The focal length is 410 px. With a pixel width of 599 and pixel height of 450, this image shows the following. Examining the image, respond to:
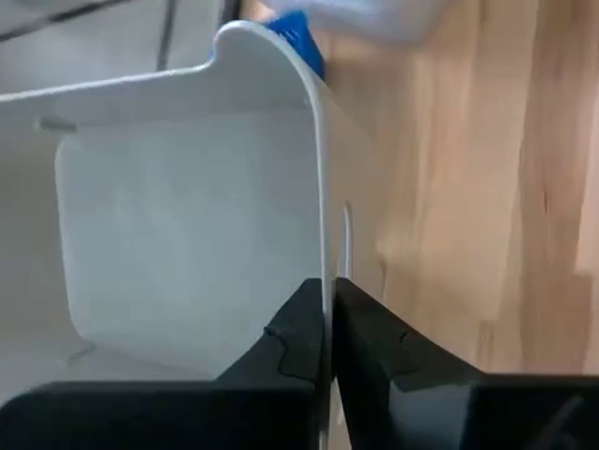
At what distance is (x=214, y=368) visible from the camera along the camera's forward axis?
18.0 cm

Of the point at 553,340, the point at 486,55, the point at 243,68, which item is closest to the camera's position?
the point at 243,68

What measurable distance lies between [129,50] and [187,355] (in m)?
2.357

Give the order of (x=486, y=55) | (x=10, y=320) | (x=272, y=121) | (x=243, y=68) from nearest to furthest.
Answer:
1. (x=243, y=68)
2. (x=272, y=121)
3. (x=10, y=320)
4. (x=486, y=55)

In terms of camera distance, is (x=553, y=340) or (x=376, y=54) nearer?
(x=553, y=340)

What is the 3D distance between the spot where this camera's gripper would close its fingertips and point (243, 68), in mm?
80

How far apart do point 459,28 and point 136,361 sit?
0.363 meters

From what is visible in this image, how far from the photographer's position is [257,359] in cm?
6.2

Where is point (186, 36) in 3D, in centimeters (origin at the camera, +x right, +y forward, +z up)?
(-53.4, 189.6, 88.6)

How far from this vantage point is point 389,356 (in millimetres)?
64

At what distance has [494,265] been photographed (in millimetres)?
318

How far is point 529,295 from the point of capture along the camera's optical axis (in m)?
0.303

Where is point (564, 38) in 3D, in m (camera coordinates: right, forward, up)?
(0.203, 0.312, 0.143)

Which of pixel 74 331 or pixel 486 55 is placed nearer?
pixel 74 331

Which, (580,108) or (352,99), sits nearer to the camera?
(580,108)

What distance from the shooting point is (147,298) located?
0.602ft

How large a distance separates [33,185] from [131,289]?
6.6 centimetres

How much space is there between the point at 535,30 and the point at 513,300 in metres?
0.214

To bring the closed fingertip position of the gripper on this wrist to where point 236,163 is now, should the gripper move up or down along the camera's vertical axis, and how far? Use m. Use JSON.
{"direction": "up", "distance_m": 0.045}

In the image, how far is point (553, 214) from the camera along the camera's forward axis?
301mm

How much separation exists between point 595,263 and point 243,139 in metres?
0.268

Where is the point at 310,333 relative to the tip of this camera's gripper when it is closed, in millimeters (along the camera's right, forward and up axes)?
(-6, -37, 1)

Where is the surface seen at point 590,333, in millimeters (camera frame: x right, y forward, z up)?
(202, 281, -75)

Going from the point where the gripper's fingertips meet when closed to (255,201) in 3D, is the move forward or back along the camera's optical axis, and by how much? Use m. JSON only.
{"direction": "forward", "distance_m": 0.053}

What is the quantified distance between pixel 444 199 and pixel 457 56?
0.126 metres

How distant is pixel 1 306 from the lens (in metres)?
0.177

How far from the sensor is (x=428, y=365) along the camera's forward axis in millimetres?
61
